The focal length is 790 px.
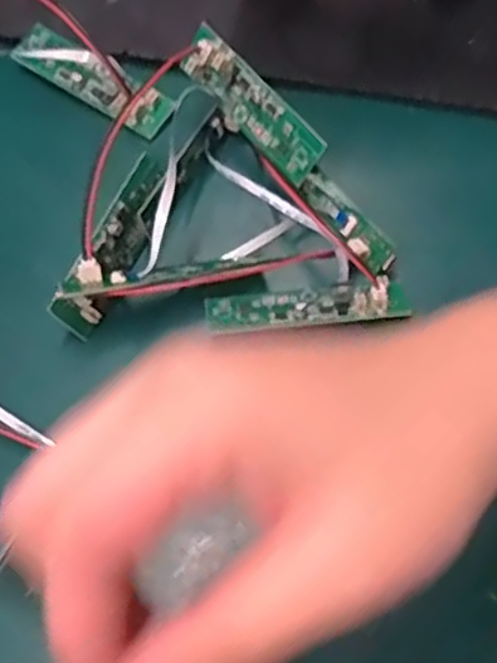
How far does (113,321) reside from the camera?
0.343m

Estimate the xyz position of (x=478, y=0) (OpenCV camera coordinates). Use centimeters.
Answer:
(11.1, -15.6, 39.6)

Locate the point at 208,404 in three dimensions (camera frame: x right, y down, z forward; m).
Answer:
(-0.008, 0.014, 0.152)

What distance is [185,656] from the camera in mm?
149

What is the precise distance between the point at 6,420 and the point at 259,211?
14.5 centimetres

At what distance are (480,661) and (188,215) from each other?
0.226 metres

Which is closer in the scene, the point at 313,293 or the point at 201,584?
the point at 201,584

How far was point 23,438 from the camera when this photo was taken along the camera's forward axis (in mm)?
316

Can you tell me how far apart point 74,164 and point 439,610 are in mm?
256

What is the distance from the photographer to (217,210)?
37.0 cm

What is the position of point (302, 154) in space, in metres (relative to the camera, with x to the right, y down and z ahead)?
(0.024, -0.074, 0.350)

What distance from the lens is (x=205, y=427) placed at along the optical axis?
14.9 cm

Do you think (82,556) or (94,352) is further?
(94,352)

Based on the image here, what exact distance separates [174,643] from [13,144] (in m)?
0.298

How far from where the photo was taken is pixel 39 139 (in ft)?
1.287

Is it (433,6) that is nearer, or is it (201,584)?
(201,584)

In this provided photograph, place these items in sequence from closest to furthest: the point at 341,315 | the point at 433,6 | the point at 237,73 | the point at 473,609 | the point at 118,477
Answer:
the point at 118,477
the point at 473,609
the point at 341,315
the point at 237,73
the point at 433,6

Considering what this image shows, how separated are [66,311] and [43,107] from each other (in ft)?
0.388

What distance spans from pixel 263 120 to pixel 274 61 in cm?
5.8

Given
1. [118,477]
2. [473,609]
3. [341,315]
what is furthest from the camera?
[341,315]

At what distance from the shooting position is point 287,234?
367mm

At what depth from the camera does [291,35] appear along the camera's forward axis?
40.9 cm

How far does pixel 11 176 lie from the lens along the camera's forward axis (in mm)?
384
